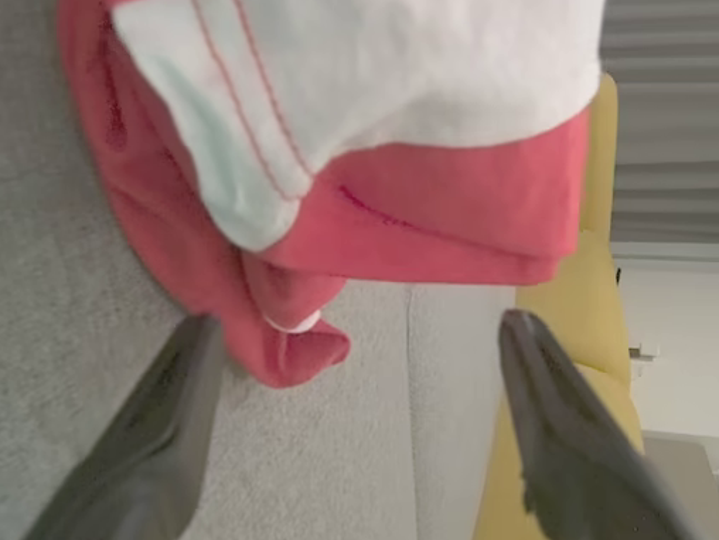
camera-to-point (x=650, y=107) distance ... 3413 millimeters
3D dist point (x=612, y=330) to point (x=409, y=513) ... 1579 millimeters
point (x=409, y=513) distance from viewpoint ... 496 millimeters
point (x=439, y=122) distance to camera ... 104 millimeters
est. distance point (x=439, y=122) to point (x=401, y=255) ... 32 millimeters
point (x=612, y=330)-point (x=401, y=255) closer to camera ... Point (x=401, y=255)
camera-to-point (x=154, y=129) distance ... 118 millimeters
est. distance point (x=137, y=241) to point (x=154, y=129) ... 32 millimeters
